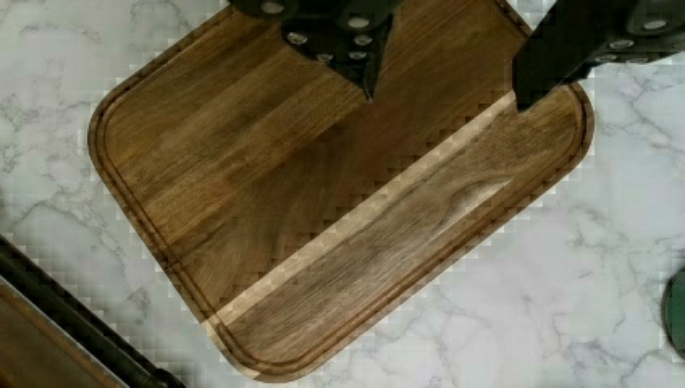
range to the handle at <73, 319>	36.6 centimetres
depth reading for the board at <323, 201>	44.3 centimetres
d(the board at <323, 201>, point <480, 156>)	14.6 centimetres
viewer distance to point <579, 175>	45.7 centimetres
depth reading for point <661, 235>	45.2 centimetres
d(the handle at <73, 319>, point <617, 259>)	45.1 centimetres
point <540, 341> z-depth	43.6 centimetres
